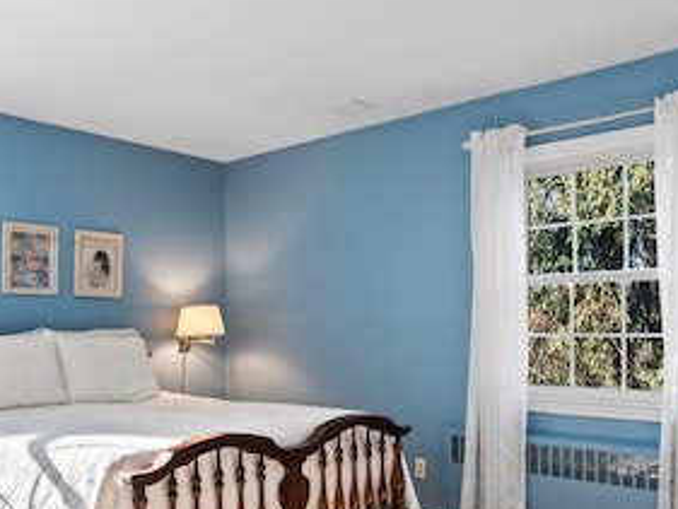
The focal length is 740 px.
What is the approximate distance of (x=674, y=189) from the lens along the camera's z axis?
11.4ft

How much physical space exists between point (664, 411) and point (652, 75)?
1.60 meters

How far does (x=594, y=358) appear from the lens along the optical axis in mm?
3873

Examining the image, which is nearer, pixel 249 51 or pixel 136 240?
pixel 249 51

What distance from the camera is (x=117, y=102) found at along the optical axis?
426cm

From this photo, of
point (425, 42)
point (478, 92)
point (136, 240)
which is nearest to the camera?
point (425, 42)

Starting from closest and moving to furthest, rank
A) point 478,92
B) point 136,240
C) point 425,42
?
1. point 425,42
2. point 478,92
3. point 136,240

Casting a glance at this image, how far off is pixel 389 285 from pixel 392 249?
0.74 feet

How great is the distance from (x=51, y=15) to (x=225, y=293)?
2.78 meters

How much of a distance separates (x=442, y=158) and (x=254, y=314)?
1.82 meters

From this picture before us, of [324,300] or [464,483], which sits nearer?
[464,483]

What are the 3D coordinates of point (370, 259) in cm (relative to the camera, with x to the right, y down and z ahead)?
(19, 4, 474)

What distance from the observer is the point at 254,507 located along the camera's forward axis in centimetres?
270

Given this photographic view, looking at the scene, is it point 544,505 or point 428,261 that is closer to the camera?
point 544,505

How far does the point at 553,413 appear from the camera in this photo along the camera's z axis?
12.7ft

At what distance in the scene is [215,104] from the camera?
4.32 metres

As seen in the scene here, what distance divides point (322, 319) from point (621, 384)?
77.2 inches

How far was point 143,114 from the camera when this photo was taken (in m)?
4.49

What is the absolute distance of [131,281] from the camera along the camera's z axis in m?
4.96

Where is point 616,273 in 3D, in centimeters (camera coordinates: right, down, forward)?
(141, 11, 383)

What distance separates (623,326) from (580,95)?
3.96ft

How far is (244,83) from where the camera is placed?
3.97 m

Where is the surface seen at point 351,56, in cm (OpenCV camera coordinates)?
(5, -93, 365)
